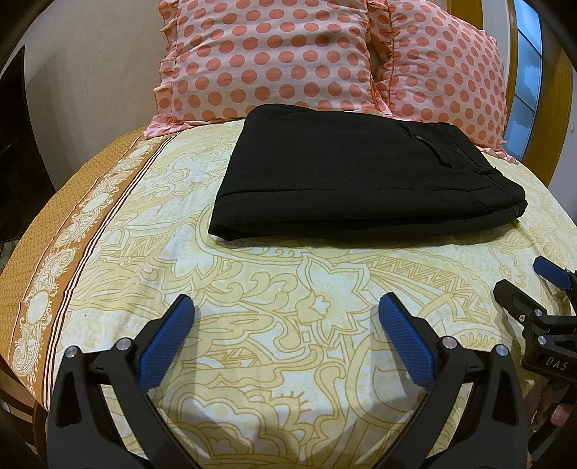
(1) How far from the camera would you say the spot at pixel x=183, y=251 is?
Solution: 5.2 inches.
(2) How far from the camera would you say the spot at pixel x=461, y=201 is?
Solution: 5.2 inches.
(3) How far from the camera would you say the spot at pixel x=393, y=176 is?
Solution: 6.3 inches.
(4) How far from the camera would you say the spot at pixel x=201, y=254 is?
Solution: 5.2 inches.
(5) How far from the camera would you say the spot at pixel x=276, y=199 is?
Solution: 5.2 inches.
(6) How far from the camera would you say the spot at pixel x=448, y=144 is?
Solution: 8.6 inches.
